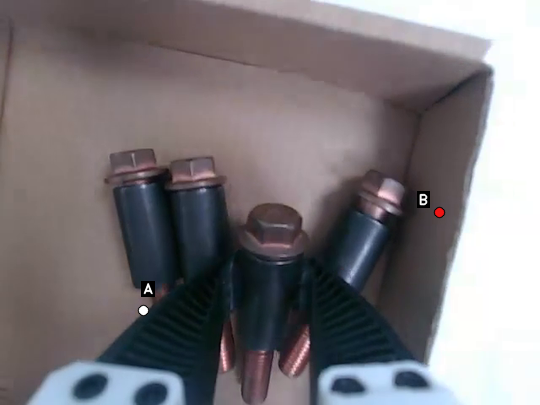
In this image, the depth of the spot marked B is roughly 0.11 meters.
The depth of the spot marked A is 0.15 meters.
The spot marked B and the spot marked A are 0.11 meters apart.
